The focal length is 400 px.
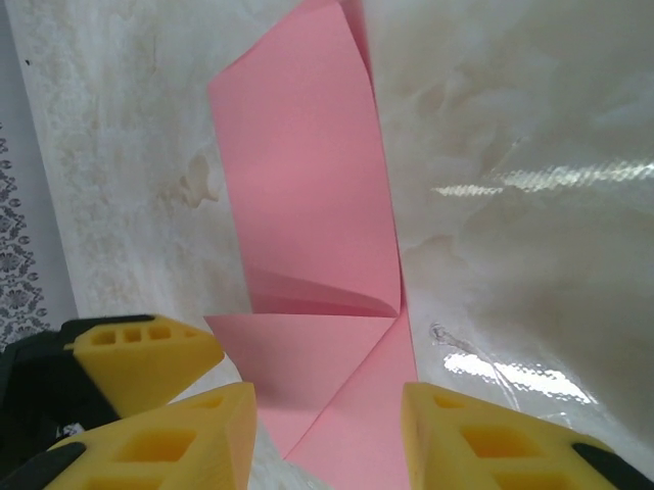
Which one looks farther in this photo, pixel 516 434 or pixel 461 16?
pixel 461 16

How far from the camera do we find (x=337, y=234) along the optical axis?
0.14 meters

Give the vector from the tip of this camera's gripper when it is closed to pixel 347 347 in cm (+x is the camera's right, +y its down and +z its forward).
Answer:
(0.7, 0.2, 5.9)

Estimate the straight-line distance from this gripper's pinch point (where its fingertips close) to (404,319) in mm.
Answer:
46

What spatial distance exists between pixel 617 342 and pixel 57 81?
1.710ft

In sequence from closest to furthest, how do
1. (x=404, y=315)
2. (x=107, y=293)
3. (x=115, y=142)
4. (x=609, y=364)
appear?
1. (x=609, y=364)
2. (x=404, y=315)
3. (x=115, y=142)
4. (x=107, y=293)

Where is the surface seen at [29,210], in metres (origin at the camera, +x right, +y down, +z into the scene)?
(-0.459, -0.060, 0.612)

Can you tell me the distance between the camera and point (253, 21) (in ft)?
0.51

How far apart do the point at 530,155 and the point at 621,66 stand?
0.02 m

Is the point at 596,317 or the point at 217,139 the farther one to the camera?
the point at 217,139

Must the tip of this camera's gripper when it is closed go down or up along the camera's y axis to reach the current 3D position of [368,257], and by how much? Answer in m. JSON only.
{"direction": "up", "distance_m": 0.032}

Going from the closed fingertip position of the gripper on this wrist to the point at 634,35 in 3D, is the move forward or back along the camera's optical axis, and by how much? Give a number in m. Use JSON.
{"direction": "back", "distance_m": 0.019}

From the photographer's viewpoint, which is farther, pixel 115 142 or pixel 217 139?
pixel 115 142

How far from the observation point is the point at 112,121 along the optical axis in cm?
30.8

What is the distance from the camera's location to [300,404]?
183mm

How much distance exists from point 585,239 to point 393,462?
105 mm

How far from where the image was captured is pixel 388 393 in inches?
5.56

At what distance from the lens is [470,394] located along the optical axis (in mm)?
116

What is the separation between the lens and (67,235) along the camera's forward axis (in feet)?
1.79

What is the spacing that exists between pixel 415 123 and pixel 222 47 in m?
0.11

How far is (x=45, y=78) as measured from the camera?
18.09 inches

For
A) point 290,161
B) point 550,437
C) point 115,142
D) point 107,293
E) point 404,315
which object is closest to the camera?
point 550,437

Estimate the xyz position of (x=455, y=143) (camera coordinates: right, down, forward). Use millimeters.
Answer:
(34, -28, 105)

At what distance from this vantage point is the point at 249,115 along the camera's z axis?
0.17m

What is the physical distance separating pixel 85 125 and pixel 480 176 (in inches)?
15.35

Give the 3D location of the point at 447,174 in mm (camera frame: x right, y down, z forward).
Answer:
(32, -20, 109)

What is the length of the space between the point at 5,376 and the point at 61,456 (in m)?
0.12
